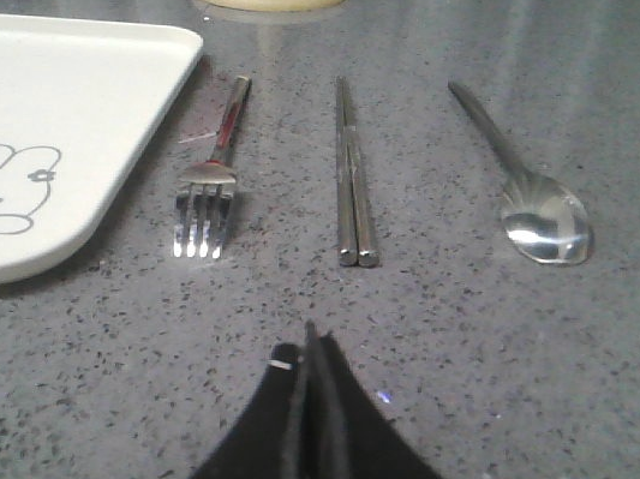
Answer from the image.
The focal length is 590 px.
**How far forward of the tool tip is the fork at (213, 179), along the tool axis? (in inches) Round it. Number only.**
5

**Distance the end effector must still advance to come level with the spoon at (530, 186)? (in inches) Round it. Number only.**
6

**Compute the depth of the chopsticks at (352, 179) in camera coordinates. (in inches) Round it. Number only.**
11

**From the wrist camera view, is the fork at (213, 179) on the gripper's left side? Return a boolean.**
True

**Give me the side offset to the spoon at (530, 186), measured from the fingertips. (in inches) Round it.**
4 to the right

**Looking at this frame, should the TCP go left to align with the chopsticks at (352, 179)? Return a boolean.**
False

